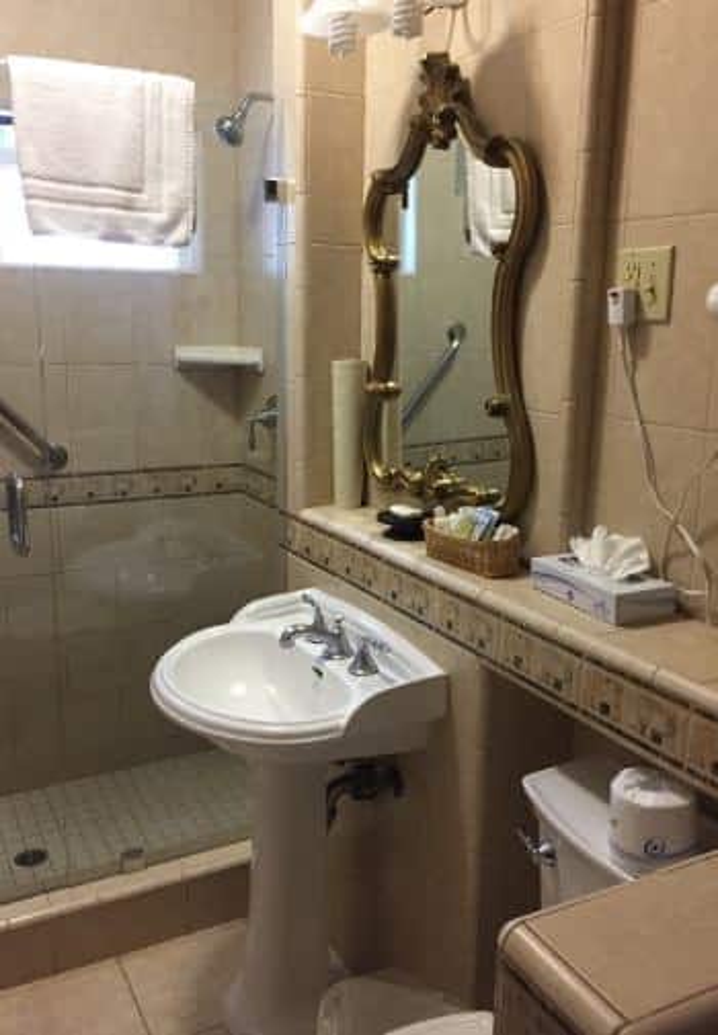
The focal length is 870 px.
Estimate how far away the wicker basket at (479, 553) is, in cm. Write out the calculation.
Opposite edges: (425, 545), (522, 555)
Real size ≈ 17.0 cm
Size in the image = √((522 − 425)² + (555 − 545)²) = 98 px
Depth = focal length × real size / size in the image = 870 × 17.0 / 98 = 150.9 cm
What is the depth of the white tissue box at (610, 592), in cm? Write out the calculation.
Opposite edges: (530, 571), (677, 611)
Real size ≈ 22.6 cm
Size in the image = √((677 − 530)² + (611 − 571)²) = 152 px
Depth = focal length × real size / size in the image = 870 × 22.6 / 152 = 129.4 cm
